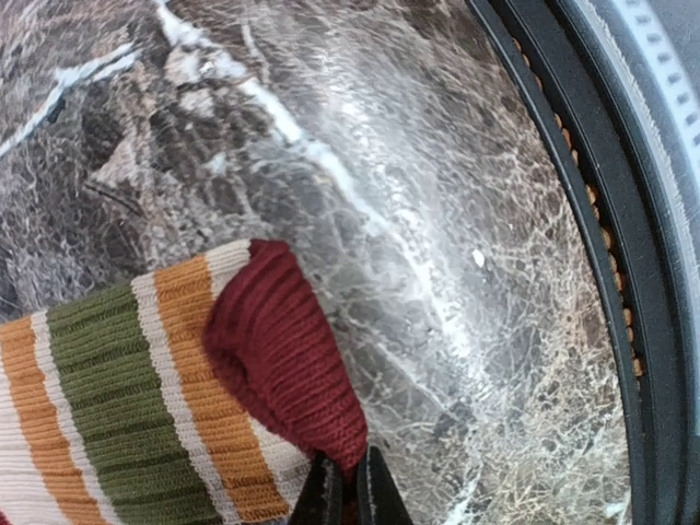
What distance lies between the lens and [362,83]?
0.331 ft

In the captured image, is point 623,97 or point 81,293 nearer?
point 81,293

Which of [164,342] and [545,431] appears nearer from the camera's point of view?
[164,342]

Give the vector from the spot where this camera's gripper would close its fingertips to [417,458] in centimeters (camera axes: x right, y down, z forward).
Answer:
(2.1, 0.5, 1.0)

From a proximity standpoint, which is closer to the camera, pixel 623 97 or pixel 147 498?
pixel 147 498

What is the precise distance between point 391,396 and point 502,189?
0.070 meters

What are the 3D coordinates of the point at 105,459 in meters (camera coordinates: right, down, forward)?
(-0.066, 0.054, 0.080)

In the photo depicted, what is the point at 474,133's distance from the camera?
0.105m

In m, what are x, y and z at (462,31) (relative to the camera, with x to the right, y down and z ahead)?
(0.041, -0.079, 0.106)

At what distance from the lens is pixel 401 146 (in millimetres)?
102

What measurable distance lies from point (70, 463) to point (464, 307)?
0.412ft

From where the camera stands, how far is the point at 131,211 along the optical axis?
0.303ft

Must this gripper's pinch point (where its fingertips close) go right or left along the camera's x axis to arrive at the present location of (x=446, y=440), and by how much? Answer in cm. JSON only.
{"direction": "right", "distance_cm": 3.0}

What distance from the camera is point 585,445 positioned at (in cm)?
11.2

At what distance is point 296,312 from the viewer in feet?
0.284

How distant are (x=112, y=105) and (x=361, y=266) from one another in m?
0.089

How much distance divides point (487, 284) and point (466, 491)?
0.070 metres

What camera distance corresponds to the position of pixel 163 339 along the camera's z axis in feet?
0.284

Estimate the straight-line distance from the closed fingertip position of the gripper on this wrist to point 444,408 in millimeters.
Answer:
33

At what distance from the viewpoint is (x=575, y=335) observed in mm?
110

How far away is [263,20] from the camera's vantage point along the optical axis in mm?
97

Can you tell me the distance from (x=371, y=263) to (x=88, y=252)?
0.266 ft

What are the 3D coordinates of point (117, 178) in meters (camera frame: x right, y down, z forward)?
(-0.063, -0.024, 0.092)

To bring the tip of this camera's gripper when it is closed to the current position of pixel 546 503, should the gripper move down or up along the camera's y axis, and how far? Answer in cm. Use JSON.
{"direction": "down", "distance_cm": 3.9}

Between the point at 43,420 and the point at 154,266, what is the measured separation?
60mm
